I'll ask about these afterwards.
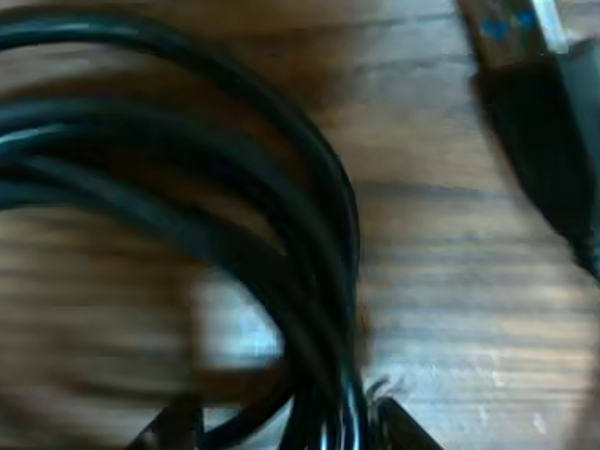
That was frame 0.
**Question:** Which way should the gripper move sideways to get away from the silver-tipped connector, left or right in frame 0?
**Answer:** left

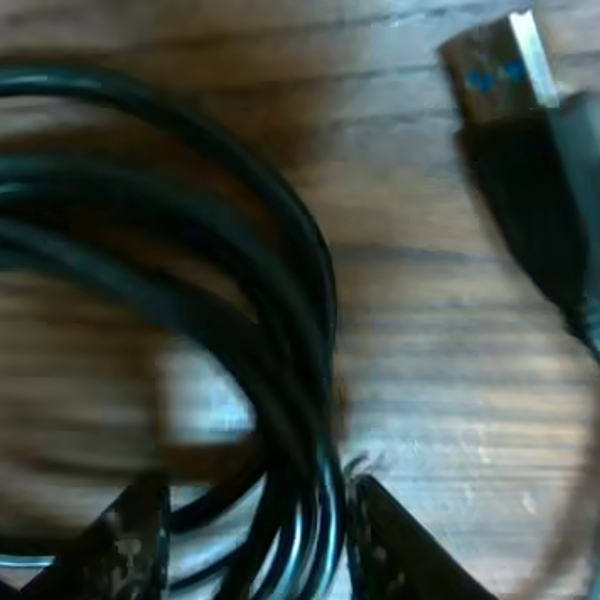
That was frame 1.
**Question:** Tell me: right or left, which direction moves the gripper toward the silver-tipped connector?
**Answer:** right

